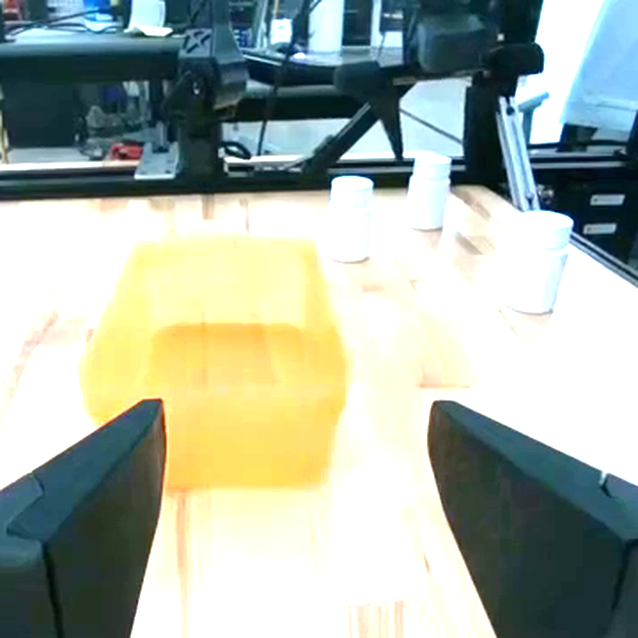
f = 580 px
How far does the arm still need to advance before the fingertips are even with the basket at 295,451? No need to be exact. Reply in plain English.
The approach-axis offset between the TCP and the basket at 295,451 is 147 mm.
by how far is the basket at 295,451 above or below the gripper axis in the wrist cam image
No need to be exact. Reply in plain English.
On the wrist cam picture, the basket at 295,451 is away from where the fingers aim, vertically, by 99 mm down.
